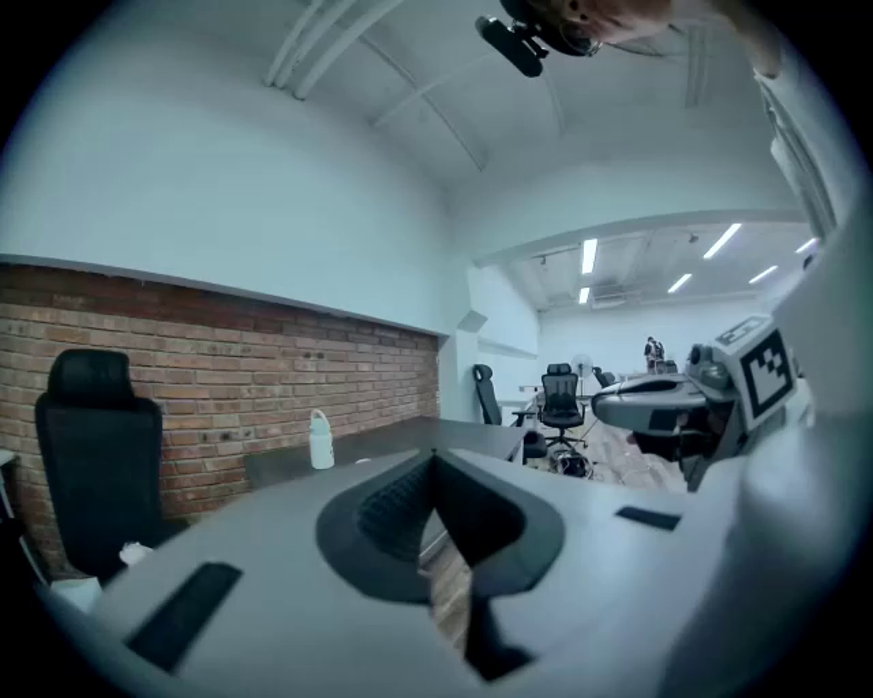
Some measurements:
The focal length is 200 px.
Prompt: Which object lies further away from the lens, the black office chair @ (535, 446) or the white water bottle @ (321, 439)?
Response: black office chair

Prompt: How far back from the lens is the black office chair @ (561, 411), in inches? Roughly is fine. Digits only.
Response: 98

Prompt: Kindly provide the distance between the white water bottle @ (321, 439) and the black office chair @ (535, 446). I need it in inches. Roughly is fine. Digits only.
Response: 58

